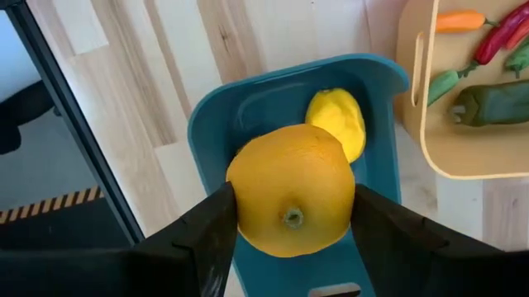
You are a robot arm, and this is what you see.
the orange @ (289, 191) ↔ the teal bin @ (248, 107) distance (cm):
16.6
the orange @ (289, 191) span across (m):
0.042
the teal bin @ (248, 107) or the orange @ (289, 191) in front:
orange
